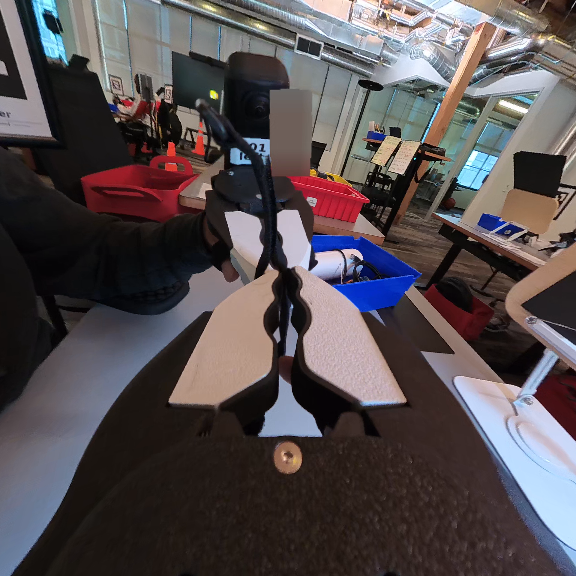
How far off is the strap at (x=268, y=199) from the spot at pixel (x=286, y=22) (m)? I get 6.672 meters.
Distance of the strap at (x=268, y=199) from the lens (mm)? 122 millimeters.
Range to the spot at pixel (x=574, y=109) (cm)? Looks like 359.8 centimeters.
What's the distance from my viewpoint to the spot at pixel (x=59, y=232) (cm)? The camera is 32.5 centimeters from the spot at pixel (x=59, y=232).
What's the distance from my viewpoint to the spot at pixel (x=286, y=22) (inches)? 179.8 inches from the camera.
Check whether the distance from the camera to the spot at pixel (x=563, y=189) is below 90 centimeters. no
